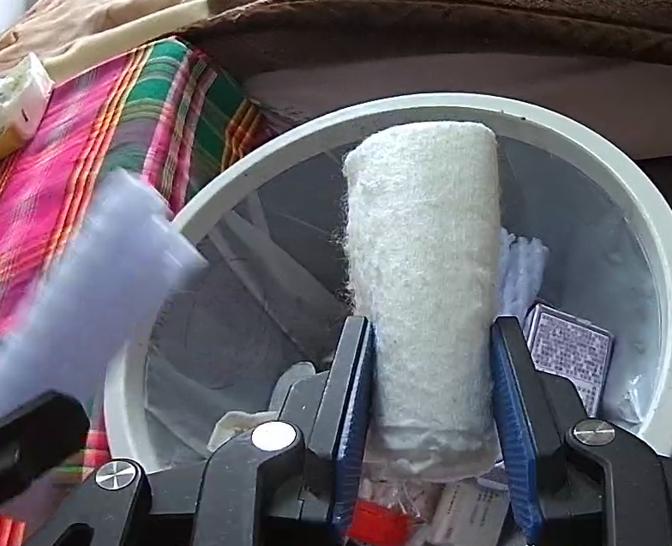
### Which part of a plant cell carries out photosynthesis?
The chloroplast

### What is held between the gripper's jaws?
A white, fuzzy roll

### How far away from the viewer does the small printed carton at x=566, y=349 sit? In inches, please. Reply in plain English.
Looks like 7.5 inches.

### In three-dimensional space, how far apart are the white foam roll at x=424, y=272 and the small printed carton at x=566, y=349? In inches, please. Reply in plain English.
It's about 4.0 inches.

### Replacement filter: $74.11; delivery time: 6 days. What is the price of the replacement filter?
$74.11

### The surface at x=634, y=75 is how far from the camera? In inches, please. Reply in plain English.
Roughly 16.9 inches from the viewpoint.

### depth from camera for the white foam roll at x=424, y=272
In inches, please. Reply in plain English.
Approximately 4.7 inches.

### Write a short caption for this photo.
Gripper above a round bin

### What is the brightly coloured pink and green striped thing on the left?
It is a piece of striped, plaid-patterned fabric.

